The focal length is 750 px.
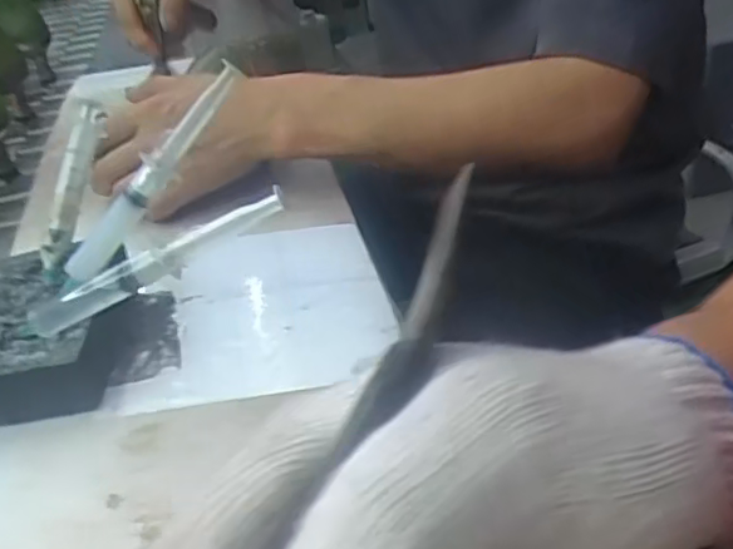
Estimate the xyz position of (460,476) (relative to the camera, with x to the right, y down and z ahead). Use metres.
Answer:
(0.015, 0.033, 0.122)

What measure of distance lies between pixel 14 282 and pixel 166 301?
0.089 meters

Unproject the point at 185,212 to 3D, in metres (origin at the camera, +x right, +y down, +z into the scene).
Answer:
(-0.136, -0.047, 0.565)

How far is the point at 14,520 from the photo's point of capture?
1.099 ft

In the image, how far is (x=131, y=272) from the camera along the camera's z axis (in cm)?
39.0

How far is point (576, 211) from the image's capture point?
770 mm

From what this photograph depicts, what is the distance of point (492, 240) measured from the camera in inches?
29.16

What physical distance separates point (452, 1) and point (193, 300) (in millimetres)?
393

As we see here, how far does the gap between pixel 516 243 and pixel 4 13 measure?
0.791m

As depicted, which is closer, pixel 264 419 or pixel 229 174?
pixel 264 419

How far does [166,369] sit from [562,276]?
0.477 metres

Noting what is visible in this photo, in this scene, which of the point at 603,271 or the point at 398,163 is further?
the point at 603,271

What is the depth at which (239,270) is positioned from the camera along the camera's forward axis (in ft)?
1.600

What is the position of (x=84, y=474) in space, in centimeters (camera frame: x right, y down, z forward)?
(-13.2, 9.4, 35.3)

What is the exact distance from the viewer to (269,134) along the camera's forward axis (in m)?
0.541

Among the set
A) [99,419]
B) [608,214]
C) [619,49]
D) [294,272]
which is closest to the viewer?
[99,419]

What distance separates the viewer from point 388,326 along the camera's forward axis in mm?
430

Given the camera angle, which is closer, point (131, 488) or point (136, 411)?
point (131, 488)

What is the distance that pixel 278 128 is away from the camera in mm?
539

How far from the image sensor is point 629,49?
543 millimetres

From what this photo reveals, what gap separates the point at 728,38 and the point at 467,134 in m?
0.988

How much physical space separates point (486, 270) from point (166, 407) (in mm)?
430

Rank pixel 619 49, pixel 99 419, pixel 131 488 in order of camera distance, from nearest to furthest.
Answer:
pixel 131 488, pixel 99 419, pixel 619 49
